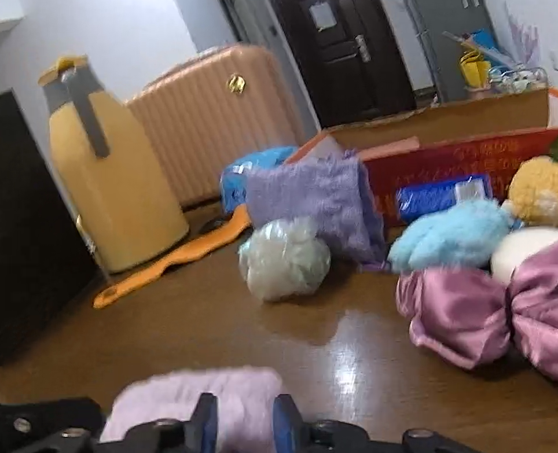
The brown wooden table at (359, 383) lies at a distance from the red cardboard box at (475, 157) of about 8.8 inches.
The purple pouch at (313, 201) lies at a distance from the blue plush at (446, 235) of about 4.7 inches.
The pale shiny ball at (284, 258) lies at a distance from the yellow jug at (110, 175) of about 12.8 inches.
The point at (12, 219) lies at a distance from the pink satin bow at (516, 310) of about 22.6 inches.
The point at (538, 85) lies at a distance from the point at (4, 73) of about 159.0 inches.
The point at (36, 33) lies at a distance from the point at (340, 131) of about 138.5 inches.
